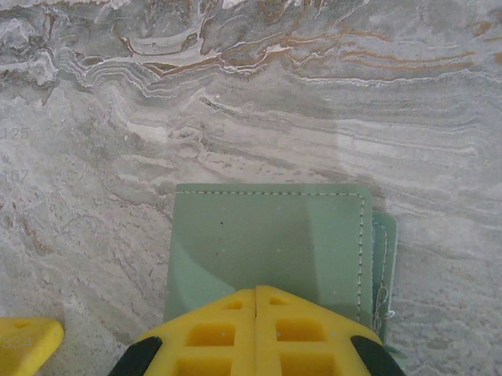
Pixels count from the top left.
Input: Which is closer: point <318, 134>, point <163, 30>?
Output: point <318, 134>
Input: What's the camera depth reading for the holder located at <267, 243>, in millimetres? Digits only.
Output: 97
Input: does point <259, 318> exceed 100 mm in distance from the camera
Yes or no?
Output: no
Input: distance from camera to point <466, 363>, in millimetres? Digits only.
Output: 81
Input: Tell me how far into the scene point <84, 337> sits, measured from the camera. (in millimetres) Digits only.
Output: 127
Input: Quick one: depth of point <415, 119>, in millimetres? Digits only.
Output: 93
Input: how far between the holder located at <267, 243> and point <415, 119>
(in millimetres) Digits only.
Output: 60
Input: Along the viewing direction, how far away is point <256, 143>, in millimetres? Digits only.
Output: 111
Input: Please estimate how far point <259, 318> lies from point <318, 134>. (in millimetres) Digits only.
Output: 62
